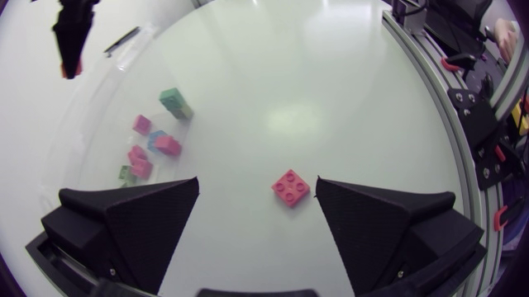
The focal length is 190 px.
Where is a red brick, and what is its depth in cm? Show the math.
Position in the image: (291, 187)
Endpoints: (279, 178), (301, 199)
Span in pixels = √((301 - 279)² + (199 - 178)²) = 30 px
Physical span ≈ 3.4 cm
Distance = focal length · physical span / span in pixels = 190 · 3.4 / 30 = 21.5 cm
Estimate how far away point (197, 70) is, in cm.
40.8
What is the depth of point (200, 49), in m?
0.462
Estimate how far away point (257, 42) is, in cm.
39.8
